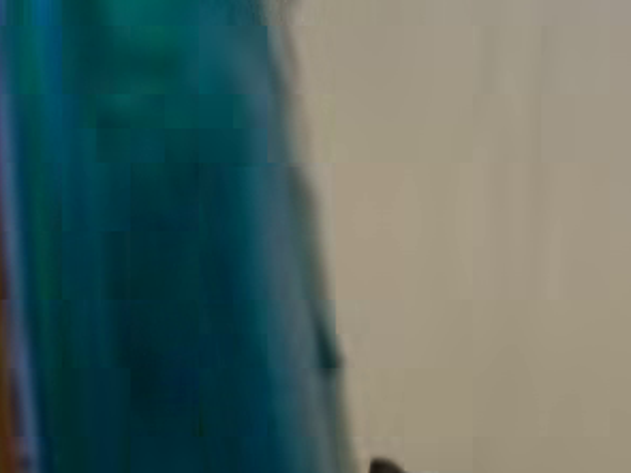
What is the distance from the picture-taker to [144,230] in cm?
6.3

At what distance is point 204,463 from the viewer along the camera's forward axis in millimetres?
60

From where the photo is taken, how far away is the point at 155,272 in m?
0.063

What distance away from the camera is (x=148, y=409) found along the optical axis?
60mm

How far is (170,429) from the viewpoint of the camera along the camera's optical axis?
2.36 inches

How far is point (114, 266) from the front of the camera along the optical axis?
6.2cm

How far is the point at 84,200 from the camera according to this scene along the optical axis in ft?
0.205

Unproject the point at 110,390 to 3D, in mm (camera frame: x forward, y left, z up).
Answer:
(59, 18, -14)

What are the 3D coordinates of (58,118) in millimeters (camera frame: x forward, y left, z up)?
(64, 25, 11)

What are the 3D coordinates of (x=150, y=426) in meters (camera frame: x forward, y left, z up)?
(0.060, 0.015, -0.017)

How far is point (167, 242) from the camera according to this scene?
64 mm

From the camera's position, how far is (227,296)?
0.211ft
